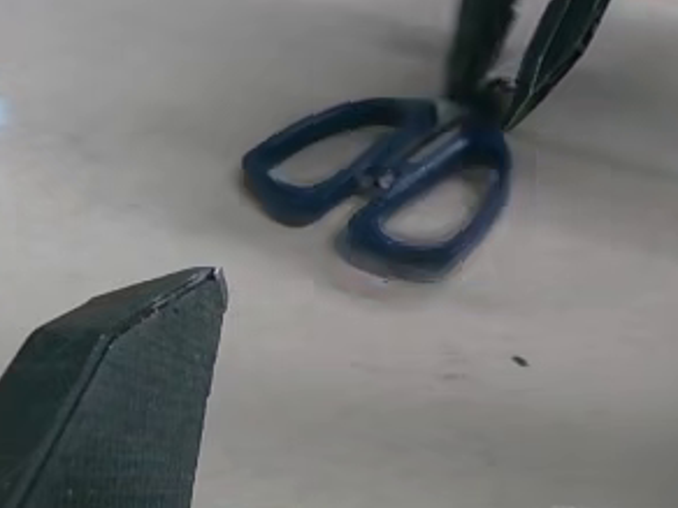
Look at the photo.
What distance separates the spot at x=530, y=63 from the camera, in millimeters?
Its depth is about 312 millimeters.

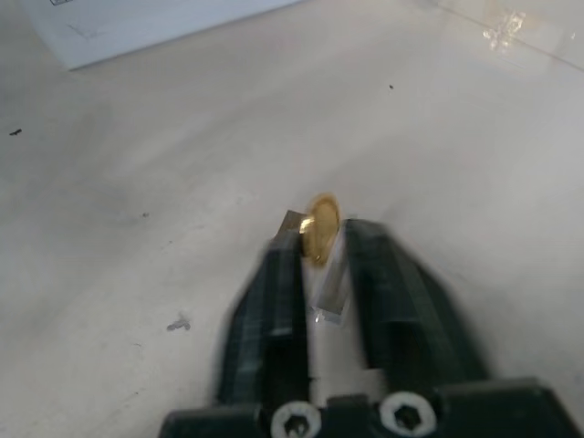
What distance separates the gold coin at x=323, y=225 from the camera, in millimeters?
Its depth is about 104 millimeters.

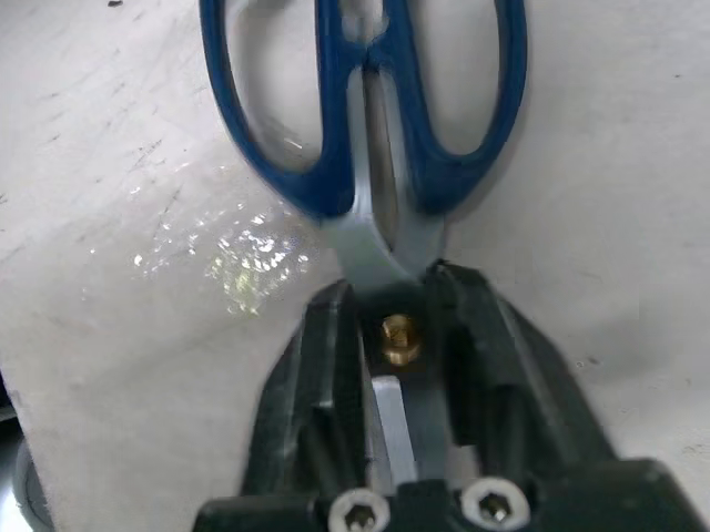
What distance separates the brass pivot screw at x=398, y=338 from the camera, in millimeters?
Its depth is about 91 millimeters.

